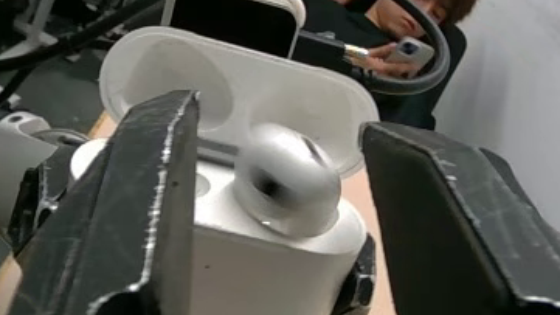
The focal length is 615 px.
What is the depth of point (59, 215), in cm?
6.5
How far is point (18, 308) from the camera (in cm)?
5.7
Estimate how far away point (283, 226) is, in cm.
13.0
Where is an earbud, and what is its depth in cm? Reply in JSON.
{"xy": [284, 178], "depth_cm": 13.0}
